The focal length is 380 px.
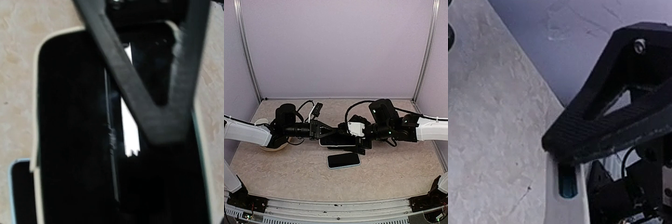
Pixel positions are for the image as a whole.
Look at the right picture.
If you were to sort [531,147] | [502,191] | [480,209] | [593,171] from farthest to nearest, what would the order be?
[593,171], [531,147], [502,191], [480,209]

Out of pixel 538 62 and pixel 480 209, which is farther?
pixel 538 62

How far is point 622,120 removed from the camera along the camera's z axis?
120 mm

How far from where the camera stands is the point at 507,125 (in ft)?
1.615

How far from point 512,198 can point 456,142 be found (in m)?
0.095

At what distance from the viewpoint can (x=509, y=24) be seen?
2.334ft

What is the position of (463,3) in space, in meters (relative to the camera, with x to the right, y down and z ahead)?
(-0.143, -0.161, 0.543)

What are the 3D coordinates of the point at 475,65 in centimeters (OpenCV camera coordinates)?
(-11.1, -6.1, 49.3)

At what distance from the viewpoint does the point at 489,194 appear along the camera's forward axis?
39.5 centimetres

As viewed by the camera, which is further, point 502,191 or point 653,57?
point 502,191

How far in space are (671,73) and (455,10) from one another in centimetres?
42.9

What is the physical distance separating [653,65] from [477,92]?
13.57 inches

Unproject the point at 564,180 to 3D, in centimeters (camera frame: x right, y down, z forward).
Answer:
(0.1, 2.0, 11.2)

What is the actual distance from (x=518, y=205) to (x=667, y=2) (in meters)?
0.439

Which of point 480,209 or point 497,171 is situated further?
point 497,171

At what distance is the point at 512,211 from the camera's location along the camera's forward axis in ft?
1.355

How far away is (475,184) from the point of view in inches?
15.07

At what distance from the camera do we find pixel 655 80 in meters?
0.153

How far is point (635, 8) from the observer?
0.658m

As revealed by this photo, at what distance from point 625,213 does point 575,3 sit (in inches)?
14.75

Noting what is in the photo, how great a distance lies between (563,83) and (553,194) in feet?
2.126

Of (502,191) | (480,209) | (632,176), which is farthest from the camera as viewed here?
(632,176)

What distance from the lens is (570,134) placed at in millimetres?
121
